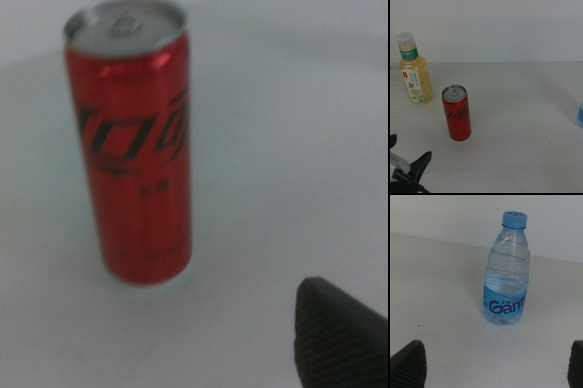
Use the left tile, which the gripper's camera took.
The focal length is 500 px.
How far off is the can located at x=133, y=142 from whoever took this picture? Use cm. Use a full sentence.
Looking through the camera, the can located at x=133, y=142 is about 22.0 centimeters away.

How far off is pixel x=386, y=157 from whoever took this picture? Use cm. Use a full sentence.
Looking through the camera, pixel x=386, y=157 is about 37.8 centimeters away.

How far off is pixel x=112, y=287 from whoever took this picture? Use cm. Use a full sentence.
Looking through the camera, pixel x=112, y=287 is about 29.3 centimeters away.

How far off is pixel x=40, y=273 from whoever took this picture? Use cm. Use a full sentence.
Looking through the camera, pixel x=40, y=273 is about 30.2 centimeters away.

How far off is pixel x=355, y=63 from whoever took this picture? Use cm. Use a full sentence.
Looking through the camera, pixel x=355, y=63 is about 48.9 centimeters away.

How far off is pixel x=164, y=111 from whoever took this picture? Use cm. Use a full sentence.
Looking through the camera, pixel x=164, y=111 is about 21.4 centimeters away.

